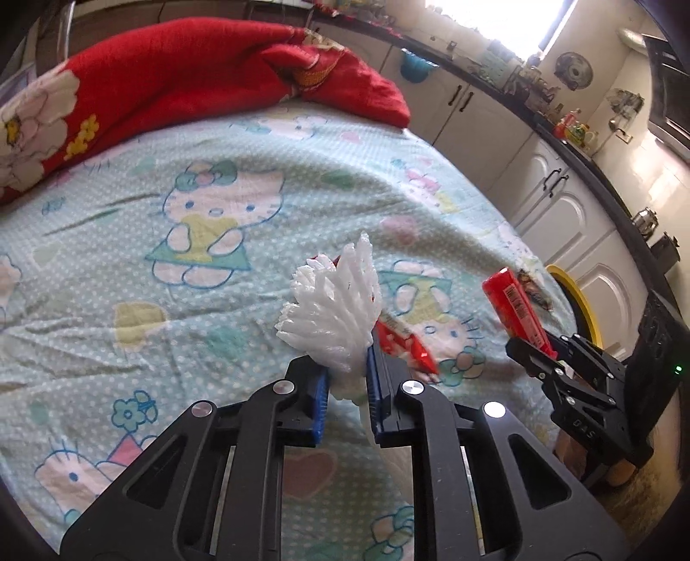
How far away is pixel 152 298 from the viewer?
0.13 meters

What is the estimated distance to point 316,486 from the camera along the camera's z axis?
10.5cm

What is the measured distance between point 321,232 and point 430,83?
1269mm

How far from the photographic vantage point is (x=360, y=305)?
4.19 inches

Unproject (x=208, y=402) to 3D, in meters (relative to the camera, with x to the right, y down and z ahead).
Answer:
(-0.040, 0.037, 0.064)

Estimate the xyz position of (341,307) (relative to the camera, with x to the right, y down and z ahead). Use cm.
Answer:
(-0.1, 1.3, 10.3)

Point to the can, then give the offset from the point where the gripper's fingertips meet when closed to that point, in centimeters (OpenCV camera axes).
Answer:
[515,304], offset (13.0, -1.2, 4.0)

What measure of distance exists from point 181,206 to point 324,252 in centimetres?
11.5

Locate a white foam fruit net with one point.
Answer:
[332,302]

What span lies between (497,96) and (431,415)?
4.717ft

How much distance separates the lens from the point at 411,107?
1120 mm

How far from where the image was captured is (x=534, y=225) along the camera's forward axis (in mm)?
850

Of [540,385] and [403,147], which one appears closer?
[540,385]

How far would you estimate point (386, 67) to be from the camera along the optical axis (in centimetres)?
98.9

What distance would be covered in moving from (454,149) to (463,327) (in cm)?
133.6

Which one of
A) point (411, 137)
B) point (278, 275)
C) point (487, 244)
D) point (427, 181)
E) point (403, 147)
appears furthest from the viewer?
point (411, 137)

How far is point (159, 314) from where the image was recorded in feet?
0.41

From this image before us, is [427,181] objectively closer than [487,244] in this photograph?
No

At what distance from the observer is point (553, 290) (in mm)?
306
